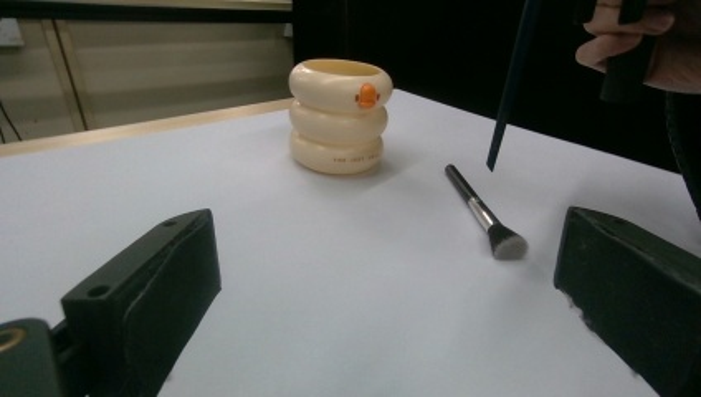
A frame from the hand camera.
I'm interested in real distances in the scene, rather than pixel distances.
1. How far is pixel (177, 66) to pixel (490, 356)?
1596 mm
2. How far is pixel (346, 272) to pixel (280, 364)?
79 mm
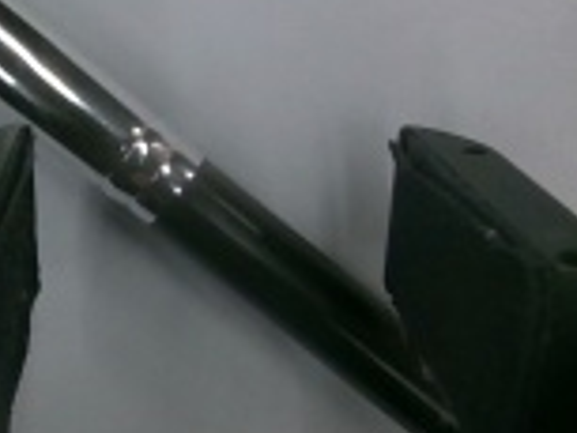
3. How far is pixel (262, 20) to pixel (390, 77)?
20 mm
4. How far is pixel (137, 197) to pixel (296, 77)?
29 mm
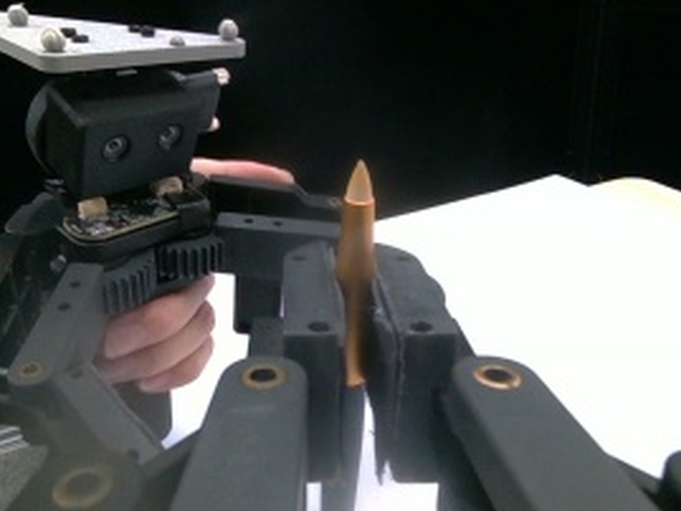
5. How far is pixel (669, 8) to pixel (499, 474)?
1426 mm
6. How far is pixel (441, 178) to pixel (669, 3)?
578 mm
